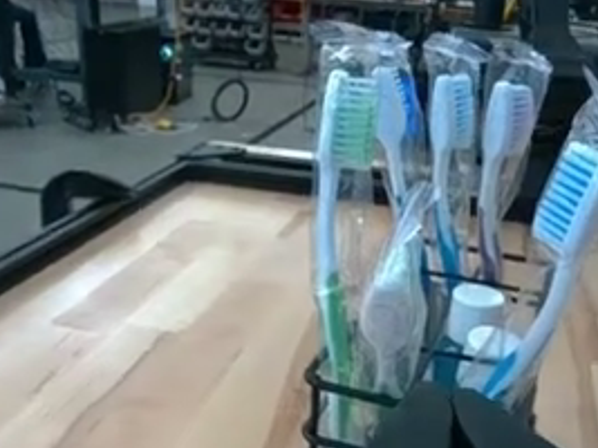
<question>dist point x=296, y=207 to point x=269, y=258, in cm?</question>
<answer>12.4 centimetres</answer>
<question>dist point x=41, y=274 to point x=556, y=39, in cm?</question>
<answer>48.5 centimetres</answer>
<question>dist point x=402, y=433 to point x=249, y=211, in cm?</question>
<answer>60.9 centimetres</answer>
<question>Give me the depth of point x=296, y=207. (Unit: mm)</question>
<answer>707 millimetres</answer>
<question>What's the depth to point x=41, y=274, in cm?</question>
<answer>55.1 centimetres</answer>
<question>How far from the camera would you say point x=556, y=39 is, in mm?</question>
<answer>662 millimetres</answer>
